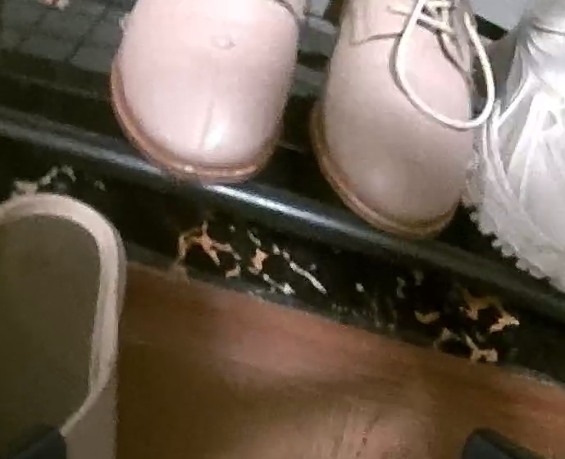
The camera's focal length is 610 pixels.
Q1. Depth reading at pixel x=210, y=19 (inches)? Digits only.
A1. 9.7

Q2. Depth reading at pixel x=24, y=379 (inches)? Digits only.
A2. 7.9

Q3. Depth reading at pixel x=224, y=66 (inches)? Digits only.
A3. 9.5

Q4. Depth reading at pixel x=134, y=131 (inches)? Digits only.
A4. 9.3

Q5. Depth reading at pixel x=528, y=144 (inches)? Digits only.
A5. 11.1

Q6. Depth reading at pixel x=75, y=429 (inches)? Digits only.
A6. 6.1

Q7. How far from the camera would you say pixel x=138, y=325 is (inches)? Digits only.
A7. 9.7

